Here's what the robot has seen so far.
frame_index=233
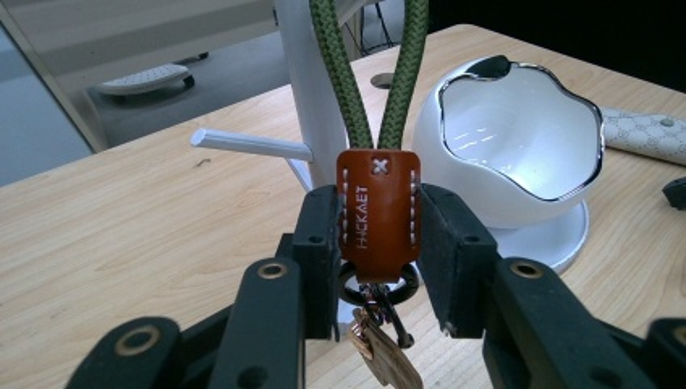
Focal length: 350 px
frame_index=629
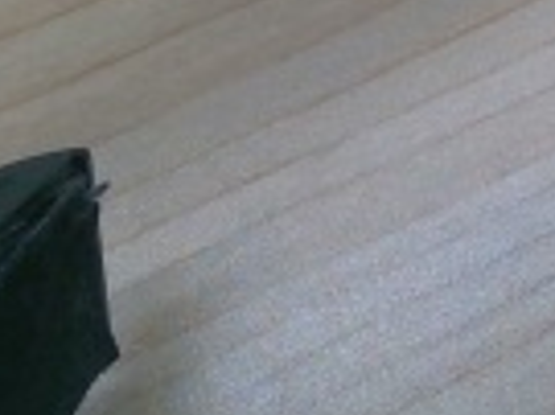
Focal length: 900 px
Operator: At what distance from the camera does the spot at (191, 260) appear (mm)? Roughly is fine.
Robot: Roughly 120 mm.
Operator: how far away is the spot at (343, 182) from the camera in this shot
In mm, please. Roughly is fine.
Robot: Roughly 123 mm.
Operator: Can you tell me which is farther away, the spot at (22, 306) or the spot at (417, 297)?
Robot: The spot at (417, 297).
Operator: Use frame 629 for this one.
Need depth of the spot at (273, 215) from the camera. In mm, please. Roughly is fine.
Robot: Roughly 122 mm.
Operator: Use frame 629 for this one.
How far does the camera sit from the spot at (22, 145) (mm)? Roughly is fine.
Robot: Roughly 128 mm.
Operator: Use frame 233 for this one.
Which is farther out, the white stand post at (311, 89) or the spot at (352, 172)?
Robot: The white stand post at (311, 89).
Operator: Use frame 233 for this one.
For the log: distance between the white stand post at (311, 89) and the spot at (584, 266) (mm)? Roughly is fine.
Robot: Roughly 250 mm.
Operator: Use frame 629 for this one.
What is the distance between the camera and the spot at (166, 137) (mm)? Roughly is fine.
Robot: Roughly 127 mm.
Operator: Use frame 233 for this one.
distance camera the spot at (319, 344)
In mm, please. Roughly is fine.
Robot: Roughly 234 mm.
